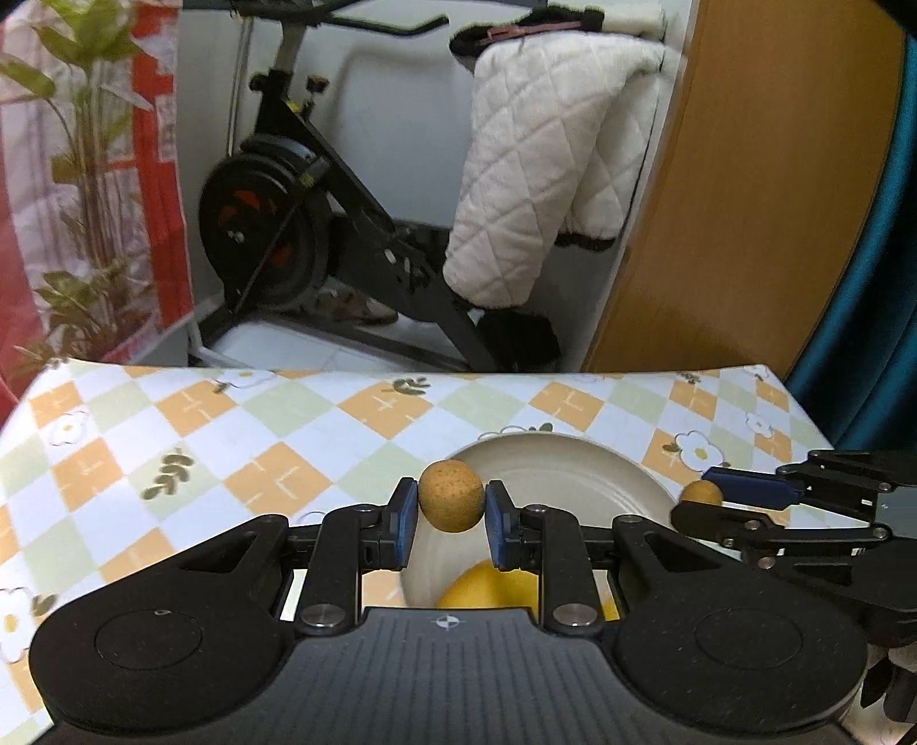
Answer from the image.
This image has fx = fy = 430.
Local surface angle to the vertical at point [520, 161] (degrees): 11
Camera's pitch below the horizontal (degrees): 37
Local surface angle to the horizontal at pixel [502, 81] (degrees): 71
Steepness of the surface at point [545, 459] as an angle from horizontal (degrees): 42
